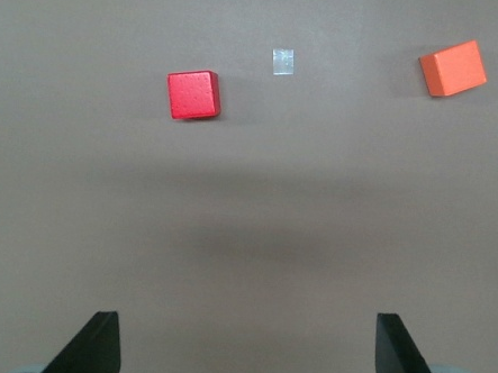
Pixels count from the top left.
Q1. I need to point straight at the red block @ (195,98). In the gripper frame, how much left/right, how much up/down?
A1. You'd move 7.9 centimetres to the left and 10.0 centimetres up.

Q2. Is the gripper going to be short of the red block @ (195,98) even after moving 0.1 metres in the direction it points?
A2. Yes.

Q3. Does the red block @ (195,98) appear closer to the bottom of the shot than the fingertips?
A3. No.

